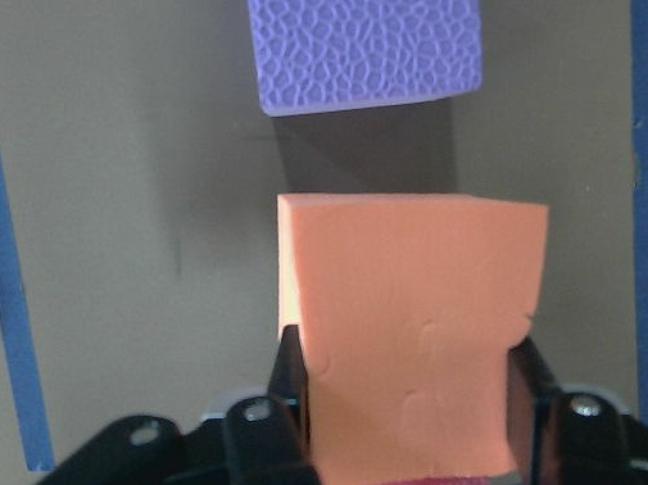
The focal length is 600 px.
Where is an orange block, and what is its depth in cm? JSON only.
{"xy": [409, 291], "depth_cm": 13.3}
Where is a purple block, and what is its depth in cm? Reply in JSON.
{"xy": [365, 5], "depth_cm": 15.1}
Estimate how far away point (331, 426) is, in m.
0.133
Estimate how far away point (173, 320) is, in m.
0.221
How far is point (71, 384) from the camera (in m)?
0.219
